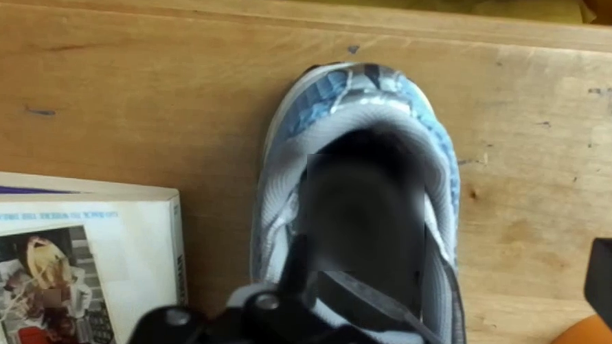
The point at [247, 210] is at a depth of 26.1 cm.
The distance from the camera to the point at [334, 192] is 20.5 cm.
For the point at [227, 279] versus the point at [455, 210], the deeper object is the point at [227, 279].
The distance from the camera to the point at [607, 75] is 23.8 cm.
